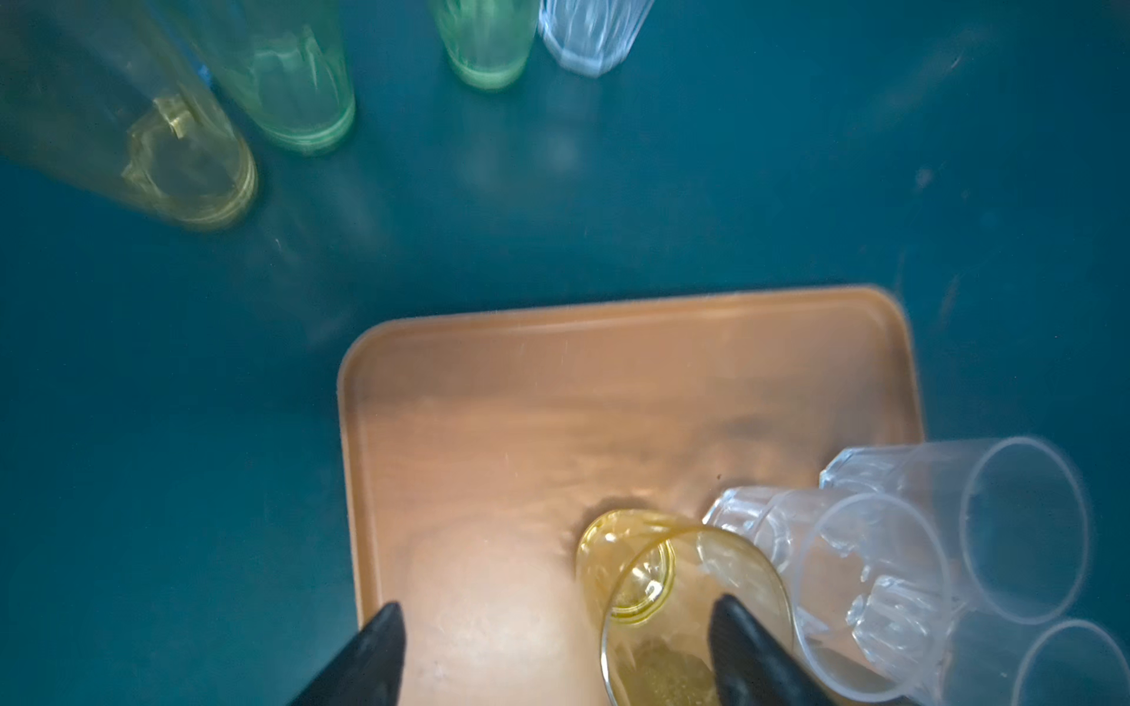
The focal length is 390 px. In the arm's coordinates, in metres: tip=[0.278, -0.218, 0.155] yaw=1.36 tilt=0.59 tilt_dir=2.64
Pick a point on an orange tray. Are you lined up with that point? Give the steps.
Orange tray: pixel (519, 422)
Spot straight below the gripper: (507, 504)
Offset right in the picture ≈ 0.008 m
Offset up in the picture ≈ 0.046 m
Picture right, in the arm's axes = (cos(yaw), sin(yaw)) = (cos(1.36), sin(1.36)) = (0.209, 0.978)
Picture up, in the arm's axes = (-sin(yaw), cos(yaw)) = (-0.978, 0.209)
Move = offset right × picture right + offset up × picture up = 0.008 × (0.209, 0.978) + 0.046 × (-0.978, 0.209) = (-0.043, 0.017) m
Target = tip + move = (0.278, -0.218) + (-0.043, 0.017) = (0.235, -0.201) m
Length of the move = √((-0.043)² + 0.017²) = 0.046 m
Lined up (within 0.02 m)? 0.046 ≥ 0.02, so no
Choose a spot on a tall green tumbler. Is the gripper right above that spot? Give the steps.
Tall green tumbler: pixel (488, 30)
Spot straight below the gripper: (507, 504)
Offset right in the picture ≈ -0.016 m
Offset up in the picture ≈ 0.243 m
Picture right, in the arm's axes = (cos(yaw), sin(yaw)) = (cos(1.36), sin(1.36)) = (0.209, 0.978)
Picture up, in the arm's axes = (-sin(yaw), cos(yaw)) = (-0.978, 0.209)
Move = offset right × picture right + offset up × picture up = -0.016 × (0.209, 0.978) + 0.243 × (-0.978, 0.209) = (-0.241, 0.035) m
Target = tip + move = (0.278, -0.218) + (-0.241, 0.035) = (0.037, -0.183) m
Length of the move = √((-0.241)² + 0.035²) = 0.244 m
Lined up (within 0.02 m)? 0.244 ≥ 0.02, so no
